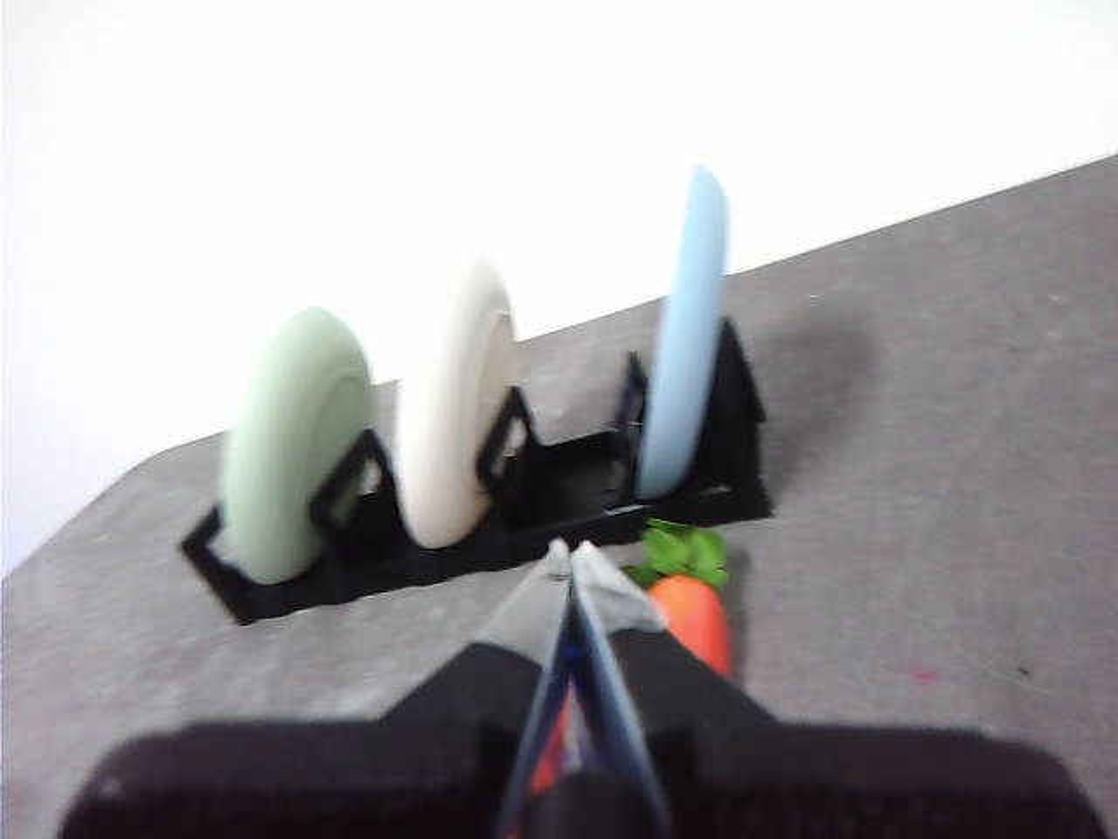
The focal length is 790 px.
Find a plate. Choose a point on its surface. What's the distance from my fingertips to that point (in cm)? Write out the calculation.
Where the fingertips would meet: pixel (572, 569), depth ≈ 13.4 cm
Plate: pixel (308, 401), depth ≈ 49.4 cm
Ahead = object depth - fingertip depth = 49.4 - 13.4 = 36.0 cm
Right of the fingertips ≈ -16.6 cm
Down from the fingertips ≈ -3.6 cm
Total distance = √(ahead² + right² + down²) = √(36.0² + (-16.6)² + (-3.6)²) = 39.8 cm
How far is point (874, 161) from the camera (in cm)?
72.1
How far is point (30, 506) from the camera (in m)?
1.117
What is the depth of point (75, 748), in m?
0.529
